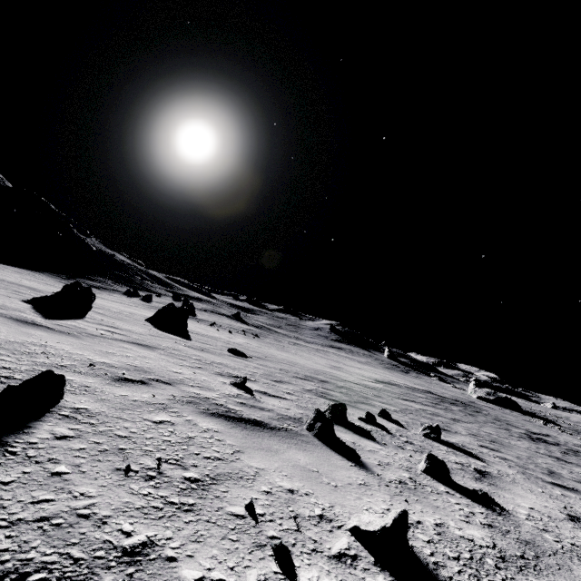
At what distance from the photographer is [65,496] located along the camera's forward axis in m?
1.21

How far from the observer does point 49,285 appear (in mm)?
23469

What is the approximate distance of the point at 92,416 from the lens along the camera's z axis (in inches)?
80.4

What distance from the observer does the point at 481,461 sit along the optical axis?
4.92 m

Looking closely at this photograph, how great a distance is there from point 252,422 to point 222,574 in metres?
2.01

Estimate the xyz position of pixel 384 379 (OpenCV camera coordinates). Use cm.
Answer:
(795, 749, 2458)

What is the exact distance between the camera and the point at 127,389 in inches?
112

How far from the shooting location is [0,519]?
1012 millimetres

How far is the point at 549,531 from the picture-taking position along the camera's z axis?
2545 mm

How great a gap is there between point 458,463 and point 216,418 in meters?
3.67

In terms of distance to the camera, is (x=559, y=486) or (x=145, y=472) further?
(x=559, y=486)

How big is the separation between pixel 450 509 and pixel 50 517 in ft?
8.77

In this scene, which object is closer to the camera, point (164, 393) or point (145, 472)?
point (145, 472)

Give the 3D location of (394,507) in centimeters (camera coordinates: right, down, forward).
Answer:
(73, 154, 205)

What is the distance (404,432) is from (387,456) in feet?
7.61

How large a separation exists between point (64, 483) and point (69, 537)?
1.14ft

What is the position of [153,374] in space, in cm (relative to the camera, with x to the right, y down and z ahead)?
(-179, 110, 380)

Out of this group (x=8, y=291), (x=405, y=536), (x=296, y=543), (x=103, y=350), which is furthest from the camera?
(x=8, y=291)

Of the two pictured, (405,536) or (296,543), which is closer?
(296,543)

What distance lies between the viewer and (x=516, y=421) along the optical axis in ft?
75.4

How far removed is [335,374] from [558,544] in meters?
13.9

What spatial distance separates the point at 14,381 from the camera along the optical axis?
7.28 feet

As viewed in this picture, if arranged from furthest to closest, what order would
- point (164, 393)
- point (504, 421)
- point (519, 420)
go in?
point (519, 420) → point (504, 421) → point (164, 393)
